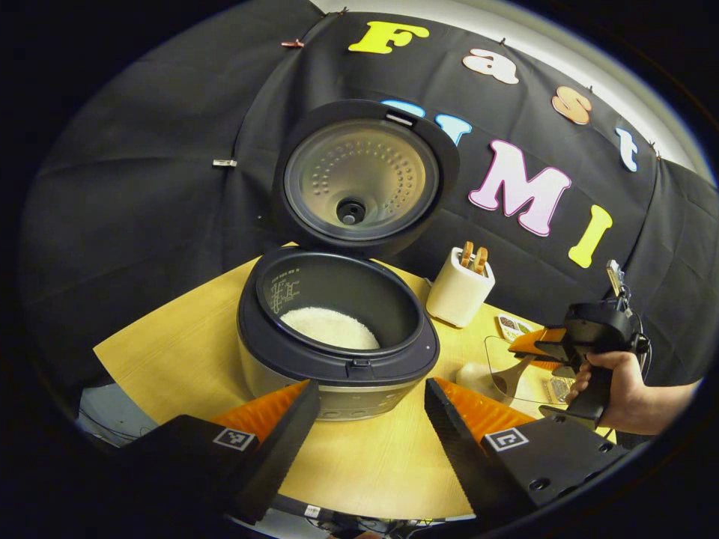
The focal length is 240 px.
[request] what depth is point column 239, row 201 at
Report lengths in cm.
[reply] Relative to the camera, point column 239, row 201 sits at a depth of 82.3 cm.
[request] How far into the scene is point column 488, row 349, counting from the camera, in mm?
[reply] From the viewpoint of this photo, point column 488, row 349 is 499 mm away.
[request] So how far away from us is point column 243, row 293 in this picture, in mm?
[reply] In this image, the depth of point column 243, row 293 is roughly 229 mm.
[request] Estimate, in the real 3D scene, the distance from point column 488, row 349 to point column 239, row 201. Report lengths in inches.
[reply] The direct distance between point column 488, row 349 and point column 239, row 201 works out to 39.7 in.
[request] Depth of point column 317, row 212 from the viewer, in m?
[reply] The z-distance from the camera to point column 317, row 212 is 0.330 m.
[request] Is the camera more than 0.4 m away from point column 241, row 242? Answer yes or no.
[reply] yes
